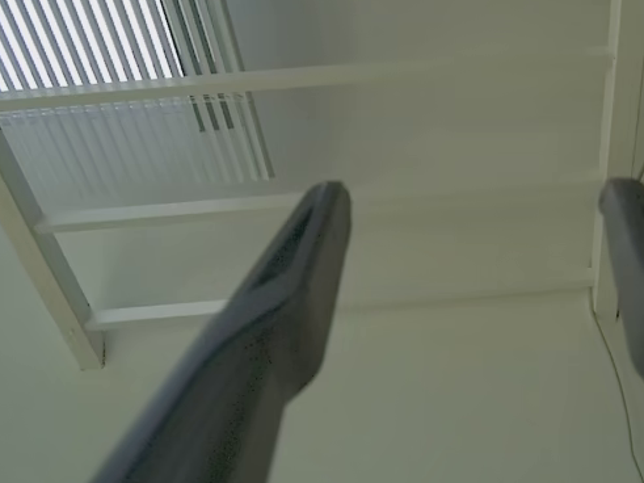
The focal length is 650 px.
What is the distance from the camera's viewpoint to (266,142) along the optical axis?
1.104m

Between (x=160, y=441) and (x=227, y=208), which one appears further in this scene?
(x=227, y=208)

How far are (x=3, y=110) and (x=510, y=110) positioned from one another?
2.378ft

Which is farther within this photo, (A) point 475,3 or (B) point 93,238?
(B) point 93,238

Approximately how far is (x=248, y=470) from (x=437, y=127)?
1012 millimetres

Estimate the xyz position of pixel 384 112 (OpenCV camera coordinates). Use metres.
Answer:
(0.105, -0.212, 1.050)

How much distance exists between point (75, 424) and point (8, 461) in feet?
0.390

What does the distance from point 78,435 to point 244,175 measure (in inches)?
19.68

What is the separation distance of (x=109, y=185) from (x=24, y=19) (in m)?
0.341

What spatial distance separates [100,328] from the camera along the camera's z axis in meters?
1.188

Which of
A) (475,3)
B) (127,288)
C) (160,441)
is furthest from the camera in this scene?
(127,288)

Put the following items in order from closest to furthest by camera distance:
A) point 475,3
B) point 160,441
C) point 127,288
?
1. point 160,441
2. point 475,3
3. point 127,288

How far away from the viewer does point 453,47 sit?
3.206 ft

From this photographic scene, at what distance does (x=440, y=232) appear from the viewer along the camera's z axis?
3.472ft

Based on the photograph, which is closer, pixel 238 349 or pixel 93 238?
pixel 238 349

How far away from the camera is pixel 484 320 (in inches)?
40.58

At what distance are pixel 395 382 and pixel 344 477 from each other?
0.158m

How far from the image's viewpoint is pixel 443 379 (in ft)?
3.407

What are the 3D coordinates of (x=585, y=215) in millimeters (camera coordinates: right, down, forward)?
(433, -37, 1007)

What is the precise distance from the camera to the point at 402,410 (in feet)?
3.444

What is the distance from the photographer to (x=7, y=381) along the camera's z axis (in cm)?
124.7

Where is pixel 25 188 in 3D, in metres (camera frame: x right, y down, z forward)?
(-0.415, -0.081, 1.018)

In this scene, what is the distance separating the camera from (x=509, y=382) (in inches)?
39.98
